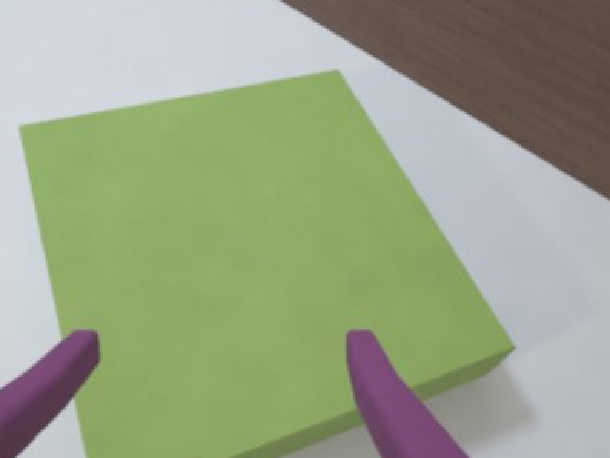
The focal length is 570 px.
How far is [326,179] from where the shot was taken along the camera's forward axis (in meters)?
0.32

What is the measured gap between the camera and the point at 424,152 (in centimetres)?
40.0

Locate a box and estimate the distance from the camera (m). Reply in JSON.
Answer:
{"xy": [240, 278], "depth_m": 0.279}

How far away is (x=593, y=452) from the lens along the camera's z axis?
0.29 m

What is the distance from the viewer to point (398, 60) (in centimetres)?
185.6

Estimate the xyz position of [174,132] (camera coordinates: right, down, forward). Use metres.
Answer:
(-0.075, -0.055, 0.328)

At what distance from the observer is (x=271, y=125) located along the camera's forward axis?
0.34m

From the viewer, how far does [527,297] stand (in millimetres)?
343

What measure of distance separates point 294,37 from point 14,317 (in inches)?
11.52

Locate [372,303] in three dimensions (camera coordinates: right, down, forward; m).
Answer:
(0.033, 0.037, 0.281)

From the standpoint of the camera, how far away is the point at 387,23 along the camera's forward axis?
1963mm

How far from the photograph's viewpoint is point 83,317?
0.26 metres
